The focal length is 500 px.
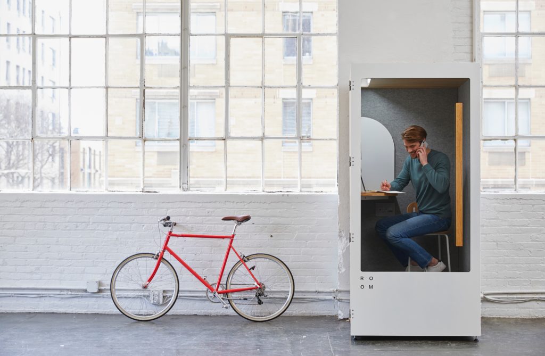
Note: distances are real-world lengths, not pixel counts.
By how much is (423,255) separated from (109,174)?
10.2 ft

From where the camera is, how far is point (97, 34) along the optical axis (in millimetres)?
5066

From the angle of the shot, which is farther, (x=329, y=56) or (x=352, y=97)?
(x=329, y=56)

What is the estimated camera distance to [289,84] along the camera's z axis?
16.3 feet

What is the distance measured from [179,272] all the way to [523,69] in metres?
3.89

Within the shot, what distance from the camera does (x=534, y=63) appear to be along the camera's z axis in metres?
4.86

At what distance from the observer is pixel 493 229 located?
4.75 meters

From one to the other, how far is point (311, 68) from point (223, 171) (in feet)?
4.37

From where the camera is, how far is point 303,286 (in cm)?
480

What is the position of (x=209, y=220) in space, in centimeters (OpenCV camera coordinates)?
(-61, 41, 484)

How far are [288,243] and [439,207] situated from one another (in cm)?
144

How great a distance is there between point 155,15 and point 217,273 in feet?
8.68

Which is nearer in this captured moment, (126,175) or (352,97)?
(352,97)

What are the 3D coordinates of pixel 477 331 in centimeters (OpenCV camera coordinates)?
(166, 124, 404)

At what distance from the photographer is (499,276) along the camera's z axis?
4734 millimetres

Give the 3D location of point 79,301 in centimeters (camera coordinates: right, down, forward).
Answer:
(-189, 121, 490)

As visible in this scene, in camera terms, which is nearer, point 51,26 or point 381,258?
point 381,258

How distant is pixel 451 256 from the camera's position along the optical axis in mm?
4172

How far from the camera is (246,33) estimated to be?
16.3ft

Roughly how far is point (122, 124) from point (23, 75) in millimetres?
1154

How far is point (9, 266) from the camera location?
493cm
